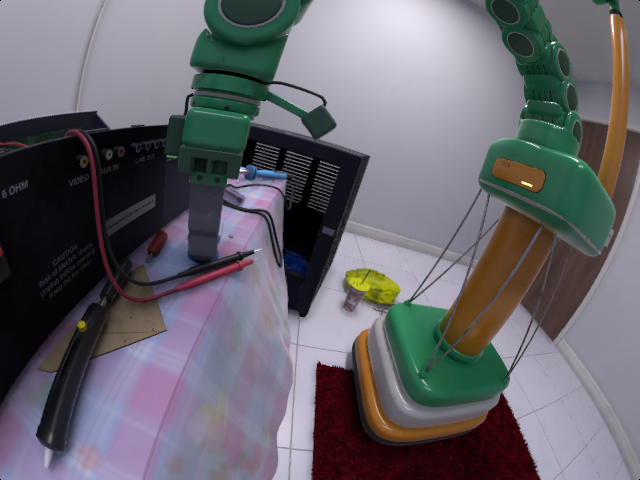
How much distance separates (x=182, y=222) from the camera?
0.29m

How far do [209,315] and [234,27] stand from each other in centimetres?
22.3

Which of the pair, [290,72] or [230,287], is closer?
[230,287]

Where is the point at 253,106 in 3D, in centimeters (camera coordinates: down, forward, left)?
(-10.9, 17.0, 5.4)

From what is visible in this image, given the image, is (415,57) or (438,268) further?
(438,268)

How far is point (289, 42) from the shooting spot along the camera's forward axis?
1.35 meters

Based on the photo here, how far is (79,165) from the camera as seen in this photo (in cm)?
9.6

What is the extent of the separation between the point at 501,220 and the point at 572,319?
187.6 centimetres

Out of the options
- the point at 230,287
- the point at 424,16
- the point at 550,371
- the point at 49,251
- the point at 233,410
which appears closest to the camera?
the point at 49,251

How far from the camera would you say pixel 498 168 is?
409mm

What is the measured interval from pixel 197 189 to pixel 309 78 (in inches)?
68.46

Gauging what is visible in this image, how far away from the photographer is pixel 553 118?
299 millimetres

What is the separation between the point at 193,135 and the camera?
0.471ft

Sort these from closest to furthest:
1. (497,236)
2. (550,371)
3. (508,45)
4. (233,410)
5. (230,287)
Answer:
(233,410), (230,287), (508,45), (497,236), (550,371)

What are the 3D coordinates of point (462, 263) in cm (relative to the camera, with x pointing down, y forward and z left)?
(24.3, 218.1, -147.3)

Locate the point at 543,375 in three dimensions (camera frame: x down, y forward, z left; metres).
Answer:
(0.868, 0.881, -1.431)

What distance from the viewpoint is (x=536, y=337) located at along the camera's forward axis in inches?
49.86

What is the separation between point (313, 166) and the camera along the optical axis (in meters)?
1.25

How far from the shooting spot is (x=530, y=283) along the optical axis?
42.4 centimetres

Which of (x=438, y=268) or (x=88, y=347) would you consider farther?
(x=438, y=268)

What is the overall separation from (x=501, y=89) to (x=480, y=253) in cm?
166.8

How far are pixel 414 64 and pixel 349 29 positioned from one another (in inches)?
22.26

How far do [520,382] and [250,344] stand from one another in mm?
1486
